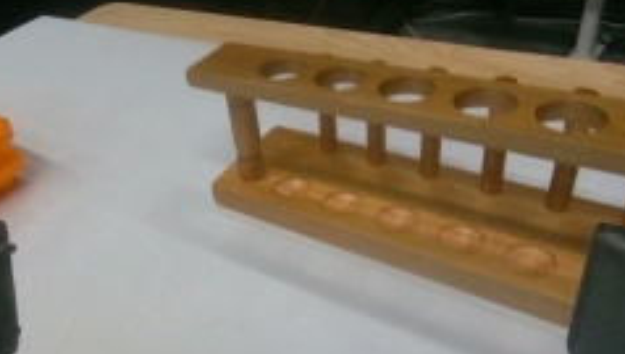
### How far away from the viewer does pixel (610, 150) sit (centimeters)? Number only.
20

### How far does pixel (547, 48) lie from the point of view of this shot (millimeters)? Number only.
1814

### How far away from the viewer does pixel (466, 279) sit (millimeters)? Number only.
258

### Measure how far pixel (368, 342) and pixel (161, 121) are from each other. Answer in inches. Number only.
9

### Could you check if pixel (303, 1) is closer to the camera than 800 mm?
no

